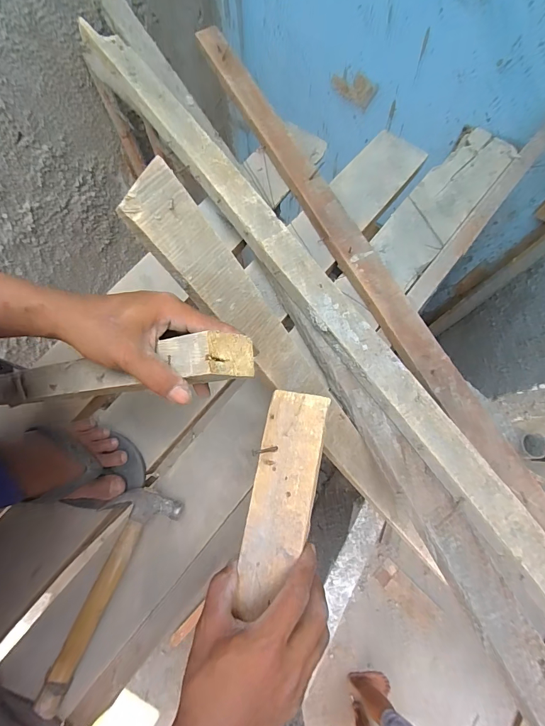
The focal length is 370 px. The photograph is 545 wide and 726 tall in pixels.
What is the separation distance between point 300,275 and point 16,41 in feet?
2.518

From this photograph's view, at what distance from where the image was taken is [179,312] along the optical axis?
309 millimetres

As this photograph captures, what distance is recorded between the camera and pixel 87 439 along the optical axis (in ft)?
1.642

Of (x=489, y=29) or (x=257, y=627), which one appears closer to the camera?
(x=257, y=627)

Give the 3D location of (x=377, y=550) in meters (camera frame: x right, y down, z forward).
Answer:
(0.609, 1.087, 2.175)

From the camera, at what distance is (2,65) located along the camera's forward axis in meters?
0.697

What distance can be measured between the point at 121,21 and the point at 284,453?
931 mm

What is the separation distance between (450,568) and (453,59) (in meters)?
1.121

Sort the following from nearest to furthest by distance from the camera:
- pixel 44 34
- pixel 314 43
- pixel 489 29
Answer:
1. pixel 44 34
2. pixel 489 29
3. pixel 314 43

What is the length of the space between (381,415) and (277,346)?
196 mm

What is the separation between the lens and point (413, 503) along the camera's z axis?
492mm

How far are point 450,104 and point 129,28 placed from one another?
32.04 inches

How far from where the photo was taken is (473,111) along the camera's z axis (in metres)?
0.958

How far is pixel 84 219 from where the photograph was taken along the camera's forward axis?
1.078 meters

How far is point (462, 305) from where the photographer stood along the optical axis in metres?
1.384

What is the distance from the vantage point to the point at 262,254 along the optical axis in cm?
55.6

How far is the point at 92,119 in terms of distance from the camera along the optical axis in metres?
0.921

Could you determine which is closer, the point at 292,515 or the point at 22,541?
the point at 292,515

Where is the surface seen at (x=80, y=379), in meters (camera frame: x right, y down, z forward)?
(-0.188, 0.015, 0.355)

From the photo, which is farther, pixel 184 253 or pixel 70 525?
pixel 70 525

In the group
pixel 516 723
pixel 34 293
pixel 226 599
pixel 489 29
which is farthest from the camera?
pixel 516 723

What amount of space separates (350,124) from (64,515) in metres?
1.278

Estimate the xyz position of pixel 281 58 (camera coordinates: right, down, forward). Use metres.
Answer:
(0.026, -0.959, 1.115)
